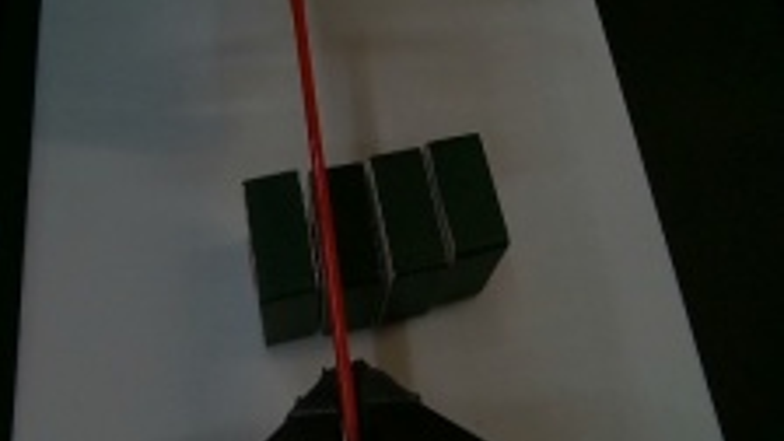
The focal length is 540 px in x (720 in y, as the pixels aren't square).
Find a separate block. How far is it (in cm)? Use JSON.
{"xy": [404, 197], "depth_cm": 17.8}
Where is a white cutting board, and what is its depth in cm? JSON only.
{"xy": [166, 82], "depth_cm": 23.8}
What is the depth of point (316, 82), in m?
0.24
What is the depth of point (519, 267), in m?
0.21
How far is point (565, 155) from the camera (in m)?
0.23
